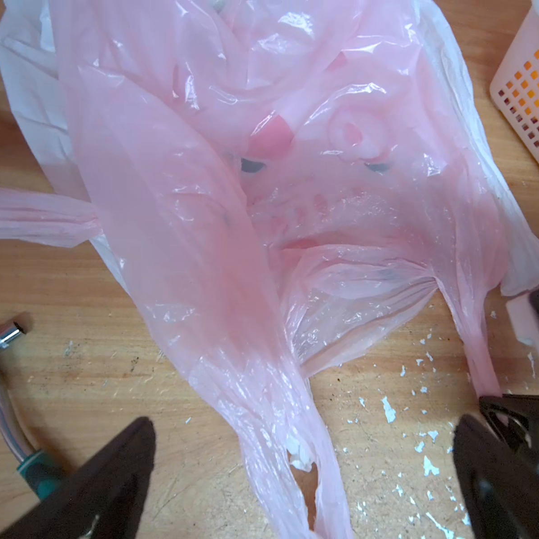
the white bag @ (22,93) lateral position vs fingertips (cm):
17.9 left
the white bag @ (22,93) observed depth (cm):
19.1
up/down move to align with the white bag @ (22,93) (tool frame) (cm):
9.0 up
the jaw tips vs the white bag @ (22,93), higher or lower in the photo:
lower
